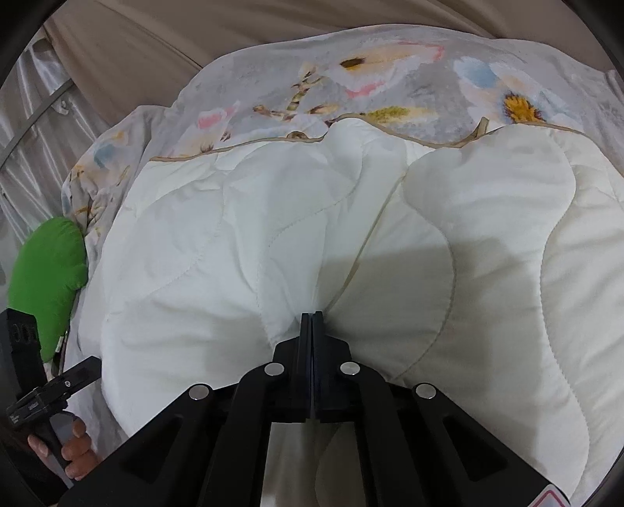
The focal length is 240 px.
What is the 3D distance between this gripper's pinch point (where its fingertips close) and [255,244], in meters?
0.062

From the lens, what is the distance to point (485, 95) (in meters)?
0.158

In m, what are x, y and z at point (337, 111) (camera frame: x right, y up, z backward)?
(0.028, 0.170, -0.237)

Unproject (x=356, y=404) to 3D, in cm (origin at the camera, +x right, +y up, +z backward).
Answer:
(1.3, -4.2, -6.1)

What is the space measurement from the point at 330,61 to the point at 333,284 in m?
0.361

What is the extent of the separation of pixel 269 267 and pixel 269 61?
44.4cm

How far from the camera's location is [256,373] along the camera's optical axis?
0.230 feet

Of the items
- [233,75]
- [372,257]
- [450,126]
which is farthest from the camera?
[233,75]

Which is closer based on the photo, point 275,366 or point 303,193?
point 275,366

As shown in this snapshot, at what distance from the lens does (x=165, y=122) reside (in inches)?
16.82

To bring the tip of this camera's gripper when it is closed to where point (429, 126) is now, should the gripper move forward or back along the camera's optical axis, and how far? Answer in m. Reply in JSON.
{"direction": "forward", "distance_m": 0.054}

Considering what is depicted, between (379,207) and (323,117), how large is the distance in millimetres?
180

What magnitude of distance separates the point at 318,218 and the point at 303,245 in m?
0.018

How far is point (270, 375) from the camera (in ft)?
0.229

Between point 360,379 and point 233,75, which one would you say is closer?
point 360,379

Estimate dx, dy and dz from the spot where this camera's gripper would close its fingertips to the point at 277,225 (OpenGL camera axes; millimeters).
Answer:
(-23, 58, -15)

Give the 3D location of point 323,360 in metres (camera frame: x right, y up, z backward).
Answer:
(0.004, -0.036, -0.081)

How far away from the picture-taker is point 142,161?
0.438 metres

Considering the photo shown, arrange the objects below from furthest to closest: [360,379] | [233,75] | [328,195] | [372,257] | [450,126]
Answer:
1. [233,75]
2. [450,126]
3. [328,195]
4. [372,257]
5. [360,379]

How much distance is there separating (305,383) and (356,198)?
0.100 meters

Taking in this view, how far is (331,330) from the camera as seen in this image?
114mm

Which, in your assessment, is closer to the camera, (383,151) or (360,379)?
(360,379)

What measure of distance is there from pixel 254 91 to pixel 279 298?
15.06 inches

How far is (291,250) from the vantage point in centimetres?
13.5

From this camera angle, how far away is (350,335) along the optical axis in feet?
0.353

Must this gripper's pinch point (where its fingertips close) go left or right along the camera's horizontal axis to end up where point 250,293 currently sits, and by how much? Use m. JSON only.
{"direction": "left", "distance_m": 0.038}

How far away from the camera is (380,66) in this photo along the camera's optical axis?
21.6 cm
